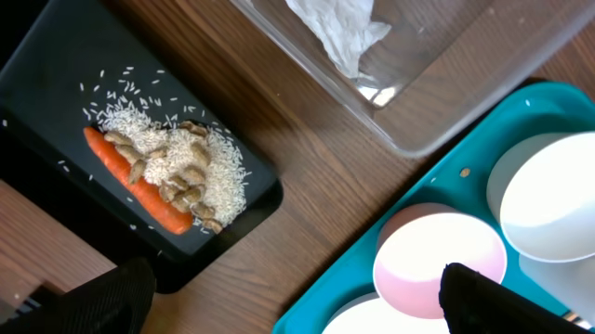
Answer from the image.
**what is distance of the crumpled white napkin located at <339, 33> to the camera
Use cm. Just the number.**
21.9

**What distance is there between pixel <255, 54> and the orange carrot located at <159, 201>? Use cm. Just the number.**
16.2

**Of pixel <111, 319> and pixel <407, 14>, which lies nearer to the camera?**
pixel <111, 319>

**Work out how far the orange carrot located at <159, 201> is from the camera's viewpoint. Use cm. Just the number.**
28.3

